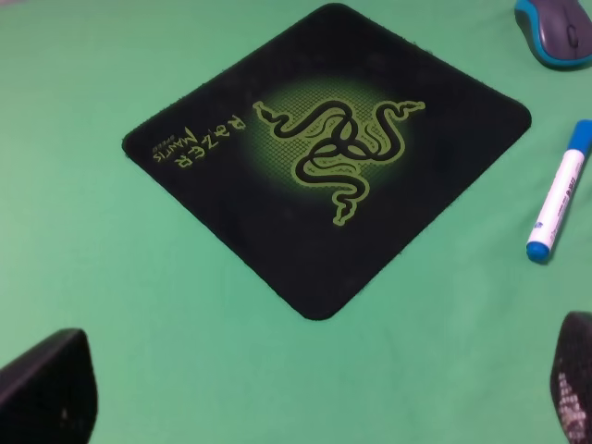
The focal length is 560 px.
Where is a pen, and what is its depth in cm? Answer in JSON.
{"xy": [558, 191], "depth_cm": 43.0}
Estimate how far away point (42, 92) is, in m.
0.519
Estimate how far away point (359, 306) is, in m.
0.393
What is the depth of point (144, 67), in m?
0.534
